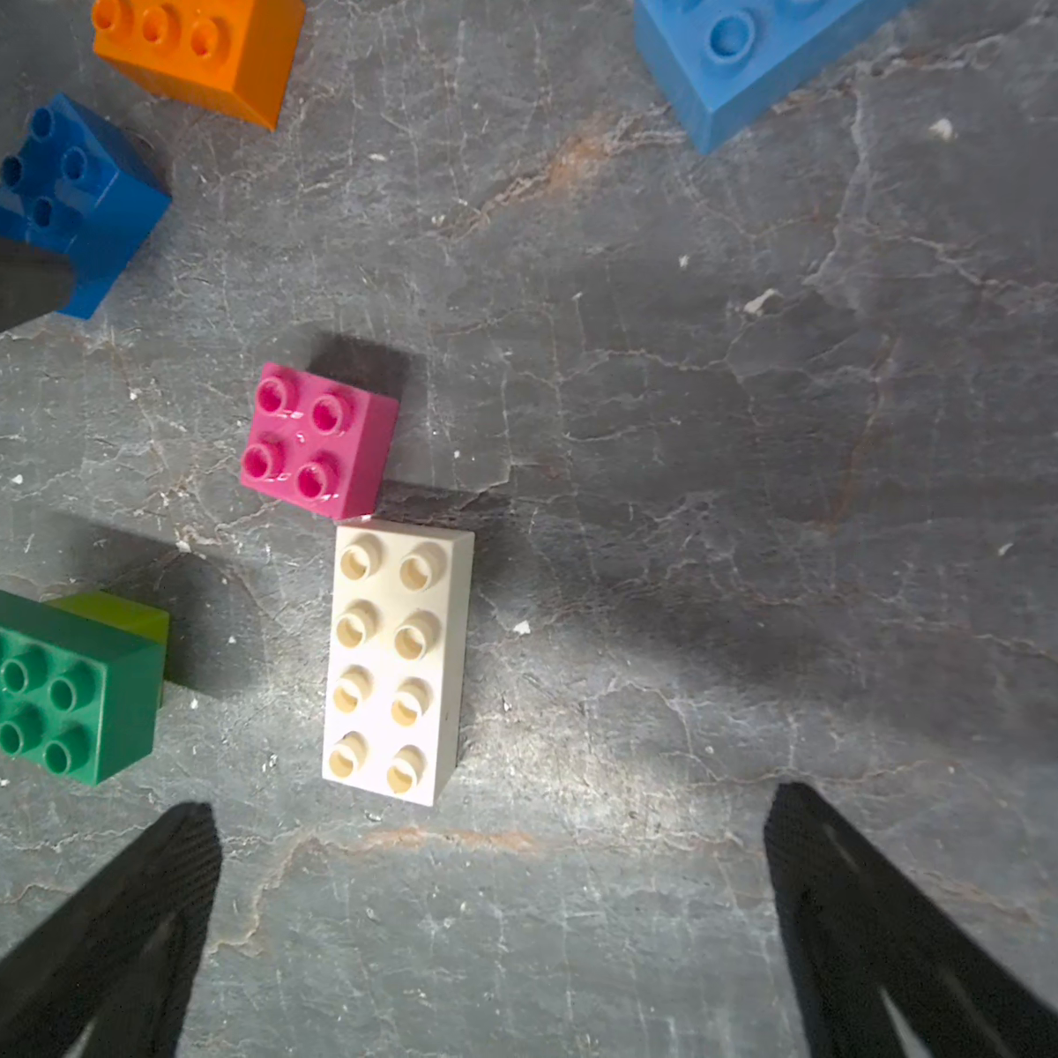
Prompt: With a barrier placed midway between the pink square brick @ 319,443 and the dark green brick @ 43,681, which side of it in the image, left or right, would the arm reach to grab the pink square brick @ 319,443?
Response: Right

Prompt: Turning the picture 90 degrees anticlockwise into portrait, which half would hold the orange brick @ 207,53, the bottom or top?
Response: Bottom

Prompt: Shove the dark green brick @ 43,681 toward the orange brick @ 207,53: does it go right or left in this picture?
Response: Right

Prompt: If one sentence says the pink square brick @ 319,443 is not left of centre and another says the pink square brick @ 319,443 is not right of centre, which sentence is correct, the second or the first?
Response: The second

